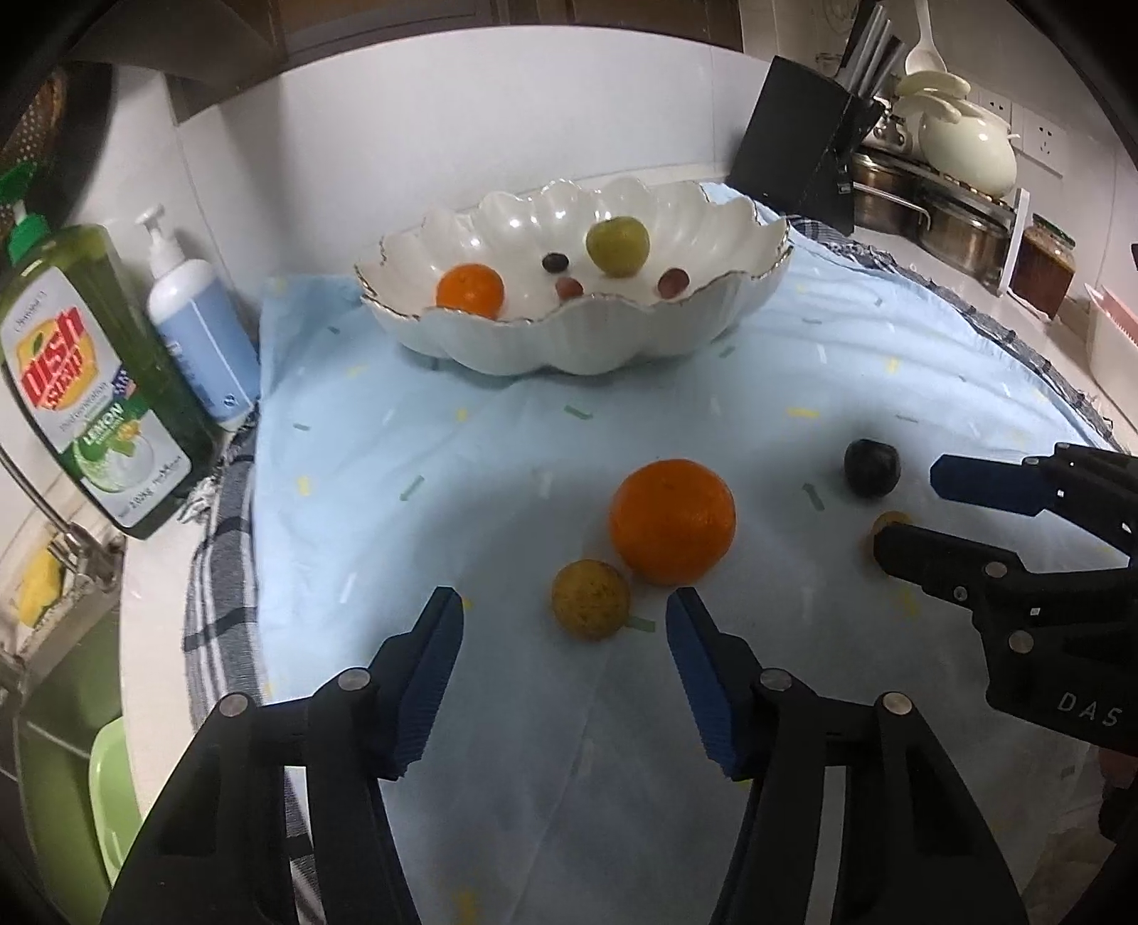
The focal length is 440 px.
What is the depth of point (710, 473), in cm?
15.1
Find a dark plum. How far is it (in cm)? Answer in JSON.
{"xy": [873, 467], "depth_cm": 15.5}
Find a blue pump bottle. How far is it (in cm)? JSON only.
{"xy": [202, 334], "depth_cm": 20.5}
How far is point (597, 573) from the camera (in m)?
0.140
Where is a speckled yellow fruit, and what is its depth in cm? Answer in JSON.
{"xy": [589, 598], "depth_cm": 13.6}
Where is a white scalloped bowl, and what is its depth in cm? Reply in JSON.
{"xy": [569, 341], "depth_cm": 17.8}
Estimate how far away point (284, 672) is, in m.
0.138
